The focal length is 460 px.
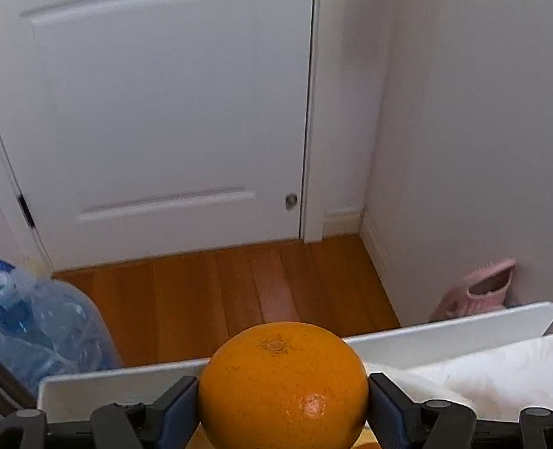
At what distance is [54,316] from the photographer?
68.4 cm

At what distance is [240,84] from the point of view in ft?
3.366

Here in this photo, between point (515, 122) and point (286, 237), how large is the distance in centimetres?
86.0

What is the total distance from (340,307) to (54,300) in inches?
30.17

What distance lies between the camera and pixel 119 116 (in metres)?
1.012

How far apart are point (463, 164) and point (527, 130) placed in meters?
0.203

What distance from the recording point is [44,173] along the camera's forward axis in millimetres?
1057

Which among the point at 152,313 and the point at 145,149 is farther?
the point at 152,313

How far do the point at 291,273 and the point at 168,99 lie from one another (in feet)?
1.975

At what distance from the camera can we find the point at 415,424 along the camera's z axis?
0.323ft

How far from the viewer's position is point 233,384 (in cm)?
12.4

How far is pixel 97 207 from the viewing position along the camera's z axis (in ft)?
3.837

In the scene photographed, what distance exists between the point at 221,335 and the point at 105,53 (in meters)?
0.751

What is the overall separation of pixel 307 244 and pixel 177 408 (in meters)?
1.287

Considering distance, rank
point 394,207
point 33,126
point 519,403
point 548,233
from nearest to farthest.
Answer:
point 519,403, point 548,233, point 33,126, point 394,207

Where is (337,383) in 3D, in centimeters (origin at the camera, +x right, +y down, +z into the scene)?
(1.7, 4.5, 12.3)

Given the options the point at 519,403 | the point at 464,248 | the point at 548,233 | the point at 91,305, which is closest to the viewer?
the point at 519,403

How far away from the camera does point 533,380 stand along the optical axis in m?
0.219

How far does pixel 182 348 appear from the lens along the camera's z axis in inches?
44.22

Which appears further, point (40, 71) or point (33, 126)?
point (33, 126)

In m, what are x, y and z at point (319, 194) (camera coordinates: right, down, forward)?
(0.122, -0.087, 1.296)

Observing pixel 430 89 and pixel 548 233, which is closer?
pixel 548 233

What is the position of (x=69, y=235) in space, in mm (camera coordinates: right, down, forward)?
(-590, 20, 1207)
